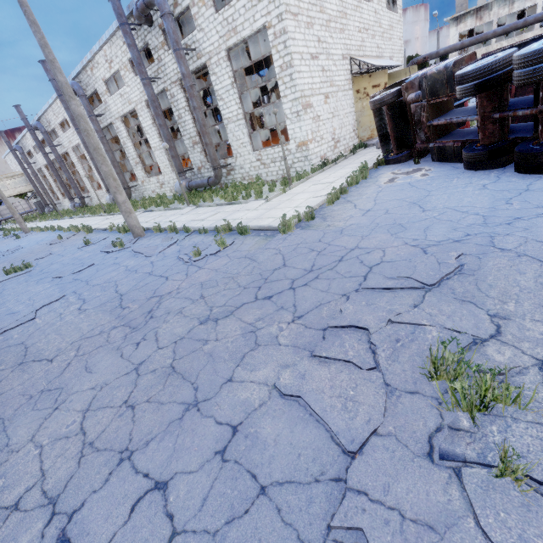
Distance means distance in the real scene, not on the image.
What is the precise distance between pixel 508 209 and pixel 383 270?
3131 millimetres

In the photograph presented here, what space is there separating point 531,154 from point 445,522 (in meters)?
8.15

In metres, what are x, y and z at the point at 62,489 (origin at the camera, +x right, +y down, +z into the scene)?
(-2.00, 2.08, 2.60)

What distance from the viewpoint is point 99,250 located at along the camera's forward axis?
11.5 m

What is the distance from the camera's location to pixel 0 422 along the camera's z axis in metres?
3.65

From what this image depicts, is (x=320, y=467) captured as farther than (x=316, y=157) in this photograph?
No

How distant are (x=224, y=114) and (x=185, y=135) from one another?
4.36 m

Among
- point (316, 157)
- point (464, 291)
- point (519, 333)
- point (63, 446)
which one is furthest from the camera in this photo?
point (316, 157)

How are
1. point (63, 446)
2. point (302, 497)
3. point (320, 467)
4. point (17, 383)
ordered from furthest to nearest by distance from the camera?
point (17, 383) > point (63, 446) > point (320, 467) > point (302, 497)

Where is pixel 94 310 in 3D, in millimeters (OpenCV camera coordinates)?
(-3973, 886, 6098)

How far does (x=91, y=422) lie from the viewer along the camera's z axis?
10.6 ft

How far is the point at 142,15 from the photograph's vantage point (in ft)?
49.3

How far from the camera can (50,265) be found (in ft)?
37.1

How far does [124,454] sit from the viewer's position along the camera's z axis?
2754 millimetres

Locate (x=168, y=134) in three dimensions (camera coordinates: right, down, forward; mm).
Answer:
(-7161, -9518, 18859)

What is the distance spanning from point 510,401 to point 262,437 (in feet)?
7.01

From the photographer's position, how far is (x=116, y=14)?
16.0 meters

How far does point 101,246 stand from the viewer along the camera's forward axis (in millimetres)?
12172

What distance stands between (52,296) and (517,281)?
10.3 m

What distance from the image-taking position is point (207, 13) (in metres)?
14.0

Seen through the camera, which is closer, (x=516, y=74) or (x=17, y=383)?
(x=17, y=383)

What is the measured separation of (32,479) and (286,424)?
2661mm
